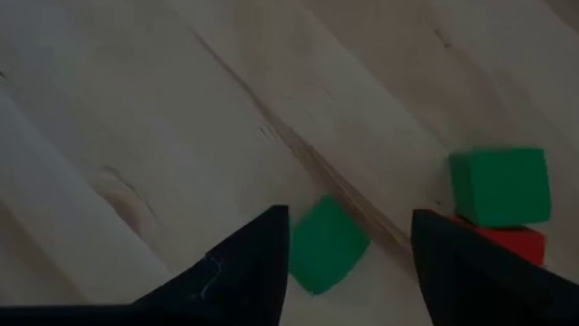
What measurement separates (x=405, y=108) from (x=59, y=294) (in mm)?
199

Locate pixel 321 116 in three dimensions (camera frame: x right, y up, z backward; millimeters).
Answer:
(16, 22, -195)

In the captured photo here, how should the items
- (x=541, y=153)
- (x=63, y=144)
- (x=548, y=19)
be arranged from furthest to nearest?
(x=63, y=144) > (x=548, y=19) > (x=541, y=153)

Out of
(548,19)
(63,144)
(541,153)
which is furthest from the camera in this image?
(63,144)

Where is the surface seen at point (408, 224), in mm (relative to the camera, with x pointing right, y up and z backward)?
(57, -29, -192)

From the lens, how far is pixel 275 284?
0.088 m

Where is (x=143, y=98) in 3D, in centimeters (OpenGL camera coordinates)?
(-7.2, 3.2, -20.6)

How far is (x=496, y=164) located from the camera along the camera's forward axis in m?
0.157

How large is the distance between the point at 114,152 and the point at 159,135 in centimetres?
2.5

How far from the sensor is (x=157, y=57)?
20.4 centimetres

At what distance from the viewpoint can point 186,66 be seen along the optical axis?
0.664ft

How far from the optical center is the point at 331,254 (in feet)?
0.590

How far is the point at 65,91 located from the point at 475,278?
21.1cm

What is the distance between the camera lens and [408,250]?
0.192 meters

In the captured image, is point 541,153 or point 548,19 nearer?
point 541,153

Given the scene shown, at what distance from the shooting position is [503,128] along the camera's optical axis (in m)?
0.183

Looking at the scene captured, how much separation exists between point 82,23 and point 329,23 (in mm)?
125

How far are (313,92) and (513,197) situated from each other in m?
0.099

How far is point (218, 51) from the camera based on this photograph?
20.0cm

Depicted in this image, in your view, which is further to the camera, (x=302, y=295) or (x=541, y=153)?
(x=302, y=295)

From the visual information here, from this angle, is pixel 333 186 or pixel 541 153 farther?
pixel 333 186

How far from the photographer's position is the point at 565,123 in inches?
7.06

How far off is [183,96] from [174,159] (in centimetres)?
3.2
